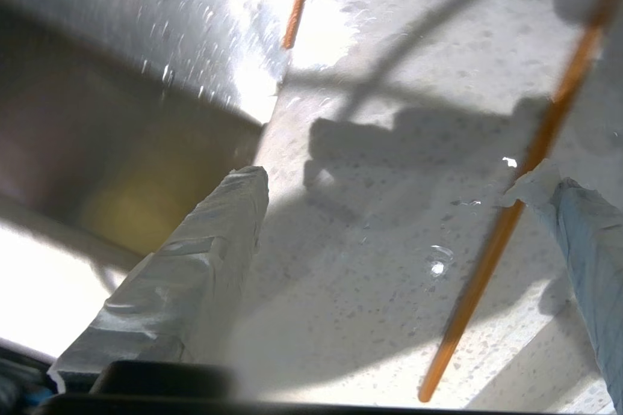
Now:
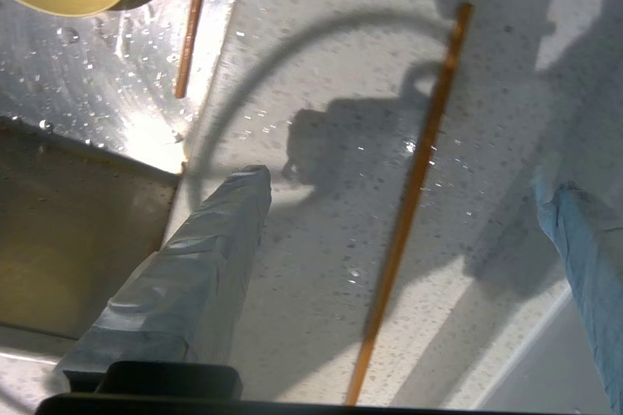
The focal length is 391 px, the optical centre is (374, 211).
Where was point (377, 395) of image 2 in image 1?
[458, 387]
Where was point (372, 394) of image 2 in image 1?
[453, 385]
